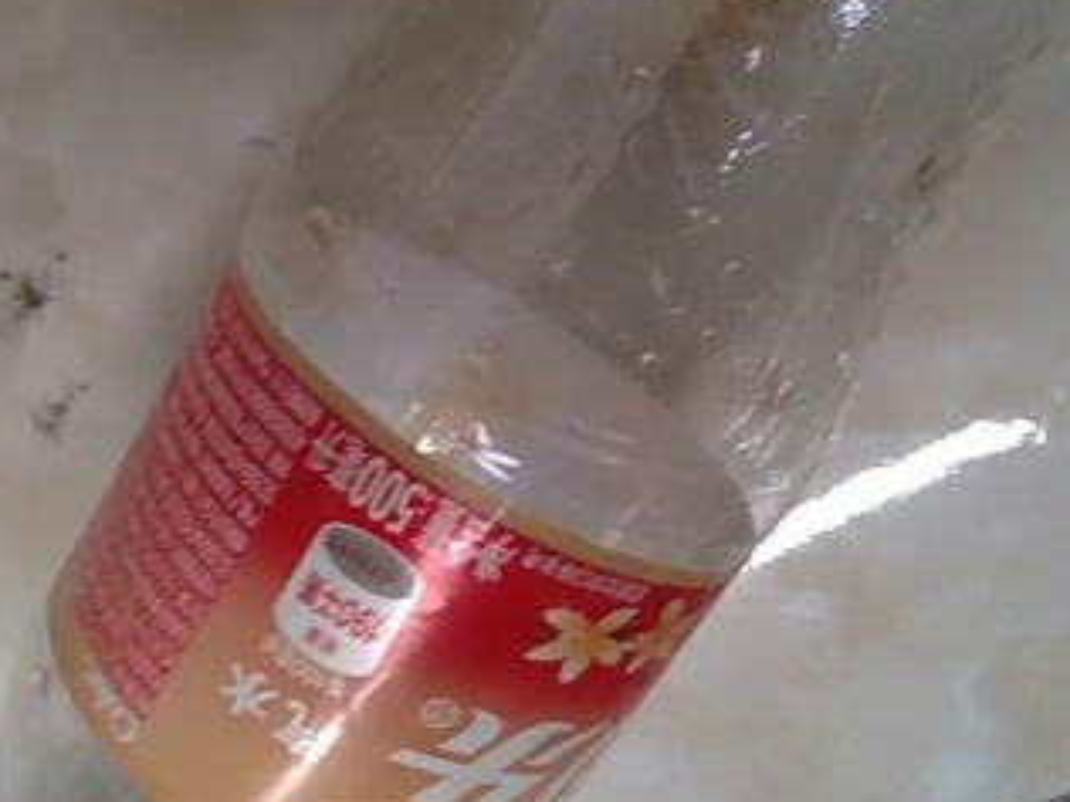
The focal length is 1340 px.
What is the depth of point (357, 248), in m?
0.120
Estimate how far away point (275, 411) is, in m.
0.117
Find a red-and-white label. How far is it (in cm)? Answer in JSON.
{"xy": [360, 671], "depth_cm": 11.7}
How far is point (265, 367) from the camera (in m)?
0.118
